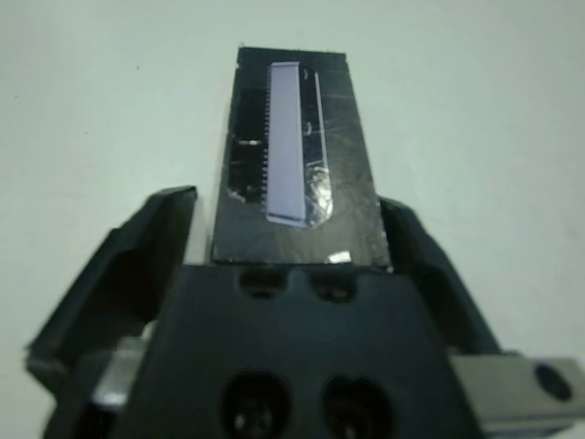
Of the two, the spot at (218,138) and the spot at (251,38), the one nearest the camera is the spot at (218,138).
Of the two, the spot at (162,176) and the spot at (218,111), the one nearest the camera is the spot at (162,176).
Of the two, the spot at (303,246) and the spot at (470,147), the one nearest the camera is the spot at (303,246).
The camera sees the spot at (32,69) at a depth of 155 millimetres.
